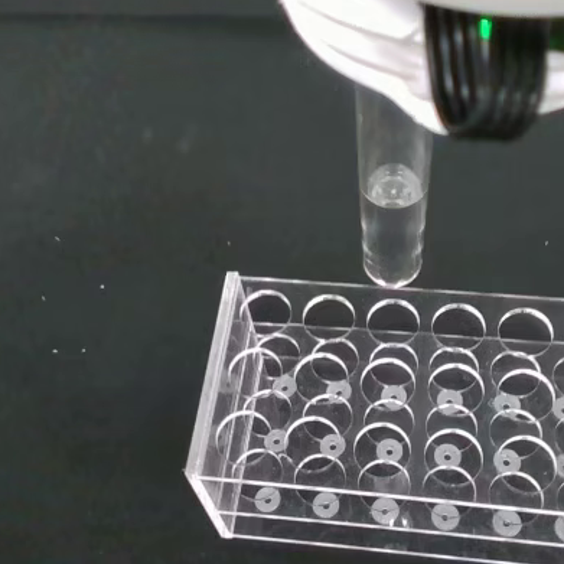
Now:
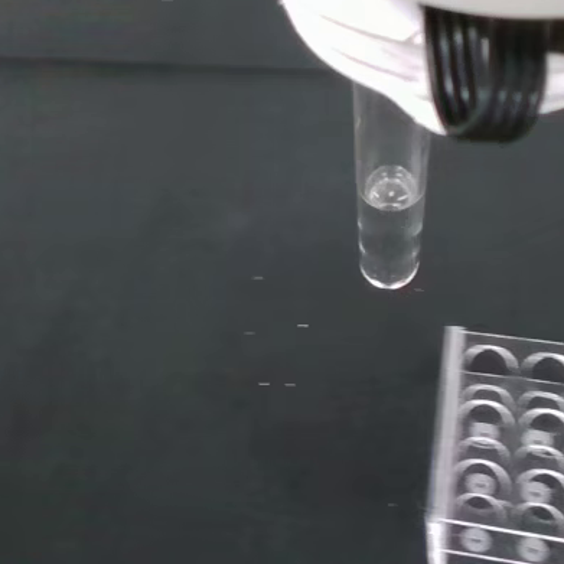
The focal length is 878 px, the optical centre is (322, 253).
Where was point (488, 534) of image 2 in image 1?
[276, 492]
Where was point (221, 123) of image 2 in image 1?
[28, 78]
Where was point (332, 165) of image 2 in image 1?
[144, 120]
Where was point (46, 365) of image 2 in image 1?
out of view
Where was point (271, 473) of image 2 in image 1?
[56, 444]
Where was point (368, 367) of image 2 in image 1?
[168, 327]
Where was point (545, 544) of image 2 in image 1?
[337, 500]
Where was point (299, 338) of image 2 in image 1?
[96, 300]
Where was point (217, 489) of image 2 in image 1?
out of view
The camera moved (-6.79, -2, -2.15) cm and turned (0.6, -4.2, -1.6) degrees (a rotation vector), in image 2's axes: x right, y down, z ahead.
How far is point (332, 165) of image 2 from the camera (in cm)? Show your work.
In image 1: (144, 120)
Lens distortion: small
Without the rotation = (144, 120) rotated by (-0.6, 4.2, 1.6) degrees = (214, 127)
Parallax in x = 214 - 332 = -118 px
Pixels from centre = 214 - 322 = -108 px
Depth = (focal length · move right - pixels from centre · move ahead) / parallax = (878 · (-6.79) - (-108) · (-2.15)) / (-118) = (-5961.62 - 232.2) / (-118) = -6193.82 / (-118) = 52.5 cm
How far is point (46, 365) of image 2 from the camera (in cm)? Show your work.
In image 1: out of view, so can't triangulate
Estimated depth ≈ 47.4 cm
